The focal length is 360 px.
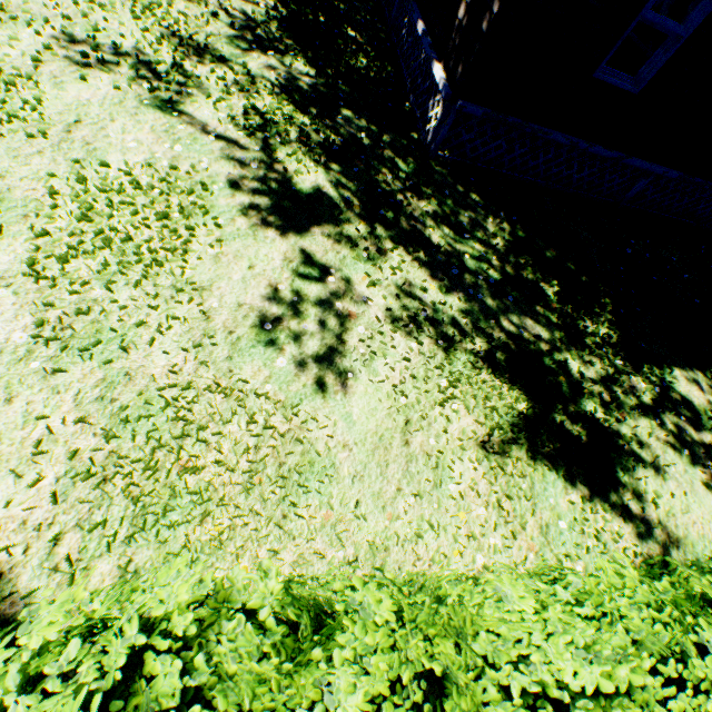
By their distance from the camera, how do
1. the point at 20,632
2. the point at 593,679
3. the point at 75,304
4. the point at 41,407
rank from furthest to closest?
the point at 75,304
the point at 41,407
the point at 593,679
the point at 20,632

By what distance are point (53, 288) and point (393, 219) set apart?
14.5ft

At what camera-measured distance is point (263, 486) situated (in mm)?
3268

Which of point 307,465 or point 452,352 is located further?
point 452,352

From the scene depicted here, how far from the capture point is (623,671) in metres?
1.49

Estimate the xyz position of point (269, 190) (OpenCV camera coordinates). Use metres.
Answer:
(-1.24, -2.37, 5.10)

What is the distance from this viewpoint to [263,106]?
236 inches

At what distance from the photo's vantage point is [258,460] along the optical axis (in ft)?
11.0

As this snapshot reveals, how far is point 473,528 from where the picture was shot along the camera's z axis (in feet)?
12.1

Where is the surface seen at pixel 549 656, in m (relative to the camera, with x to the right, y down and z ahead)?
(0.91, 1.42, 1.68)

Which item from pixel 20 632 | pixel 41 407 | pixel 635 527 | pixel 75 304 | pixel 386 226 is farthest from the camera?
pixel 386 226

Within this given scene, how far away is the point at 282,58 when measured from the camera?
692 centimetres

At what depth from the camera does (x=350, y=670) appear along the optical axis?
55.3 inches

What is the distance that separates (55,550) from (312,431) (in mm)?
2146

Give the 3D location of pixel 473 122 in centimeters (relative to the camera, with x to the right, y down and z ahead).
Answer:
(211, -420, 641)

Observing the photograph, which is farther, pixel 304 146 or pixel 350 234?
pixel 304 146

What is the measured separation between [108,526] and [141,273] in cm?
249

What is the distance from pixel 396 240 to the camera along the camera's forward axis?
17.5 feet

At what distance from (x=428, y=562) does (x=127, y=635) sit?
108 inches

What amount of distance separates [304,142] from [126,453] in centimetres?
528

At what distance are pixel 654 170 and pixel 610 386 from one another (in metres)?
5.40

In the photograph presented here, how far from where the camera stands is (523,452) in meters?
4.33

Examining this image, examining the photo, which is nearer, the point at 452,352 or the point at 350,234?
the point at 452,352
